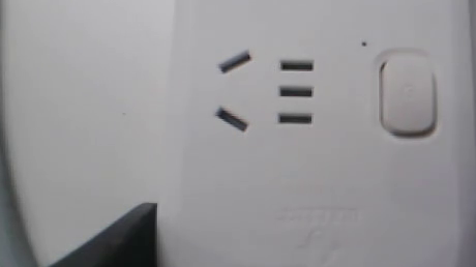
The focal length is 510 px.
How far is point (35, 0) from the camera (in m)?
0.155
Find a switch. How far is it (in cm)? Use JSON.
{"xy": [408, 78], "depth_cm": 11.3}
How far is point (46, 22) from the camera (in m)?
0.154
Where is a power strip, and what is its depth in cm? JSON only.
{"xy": [320, 197], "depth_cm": 10.6}
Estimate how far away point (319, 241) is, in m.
0.103
